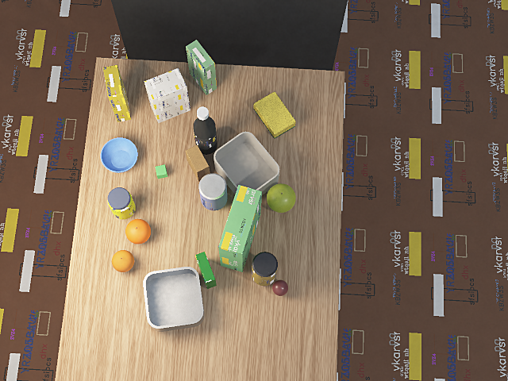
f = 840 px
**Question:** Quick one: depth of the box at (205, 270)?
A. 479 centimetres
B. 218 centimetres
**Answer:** B

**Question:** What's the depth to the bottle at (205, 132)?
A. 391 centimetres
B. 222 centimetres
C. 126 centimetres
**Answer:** B

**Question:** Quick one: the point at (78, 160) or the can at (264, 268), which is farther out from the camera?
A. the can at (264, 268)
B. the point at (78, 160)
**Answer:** B

